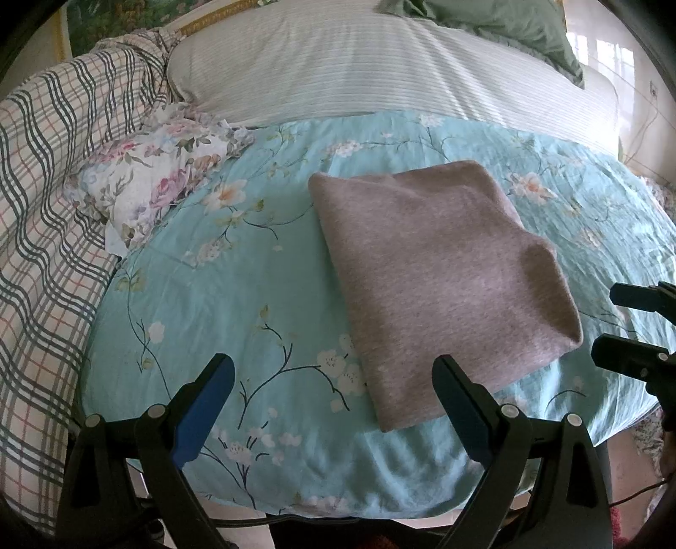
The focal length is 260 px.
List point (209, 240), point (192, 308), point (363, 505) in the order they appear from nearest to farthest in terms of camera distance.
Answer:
point (363, 505), point (192, 308), point (209, 240)

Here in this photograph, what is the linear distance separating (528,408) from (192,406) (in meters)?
0.247

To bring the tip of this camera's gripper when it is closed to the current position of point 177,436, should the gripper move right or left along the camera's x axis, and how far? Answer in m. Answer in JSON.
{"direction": "left", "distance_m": 0.046}

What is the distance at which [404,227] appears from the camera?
26.4cm

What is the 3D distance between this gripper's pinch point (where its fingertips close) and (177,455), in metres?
0.090

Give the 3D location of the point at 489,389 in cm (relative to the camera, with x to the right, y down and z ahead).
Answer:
(12.2, 8.2, 16.6)

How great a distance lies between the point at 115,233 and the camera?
361 mm

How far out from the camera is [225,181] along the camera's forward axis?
1.606 feet

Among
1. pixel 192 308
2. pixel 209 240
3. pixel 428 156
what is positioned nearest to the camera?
pixel 192 308

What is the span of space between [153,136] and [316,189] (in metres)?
0.419

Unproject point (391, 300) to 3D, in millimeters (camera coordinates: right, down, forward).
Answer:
(50, 14, 219)

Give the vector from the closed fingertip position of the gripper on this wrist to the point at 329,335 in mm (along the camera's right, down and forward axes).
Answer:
(-3, 13, 109)

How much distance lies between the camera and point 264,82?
50.3cm

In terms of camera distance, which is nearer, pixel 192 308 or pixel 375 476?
pixel 375 476

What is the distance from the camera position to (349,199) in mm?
307

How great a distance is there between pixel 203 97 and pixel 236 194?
0.401 m

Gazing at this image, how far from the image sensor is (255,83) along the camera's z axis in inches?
19.84

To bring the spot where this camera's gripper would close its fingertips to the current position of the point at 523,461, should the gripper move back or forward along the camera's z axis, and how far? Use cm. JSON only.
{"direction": "back", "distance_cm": 8.8}

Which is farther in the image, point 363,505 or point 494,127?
point 494,127

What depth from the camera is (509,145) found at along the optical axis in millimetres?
441

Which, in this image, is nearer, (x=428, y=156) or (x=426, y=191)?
(x=426, y=191)

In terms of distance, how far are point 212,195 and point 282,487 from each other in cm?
49.7

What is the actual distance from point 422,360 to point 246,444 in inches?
6.33

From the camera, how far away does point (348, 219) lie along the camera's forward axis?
0.934 ft

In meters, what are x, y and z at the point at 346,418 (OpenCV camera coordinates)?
(0.010, 0.106, 0.187)

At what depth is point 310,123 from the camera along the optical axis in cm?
57.0

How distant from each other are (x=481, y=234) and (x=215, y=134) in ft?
1.983
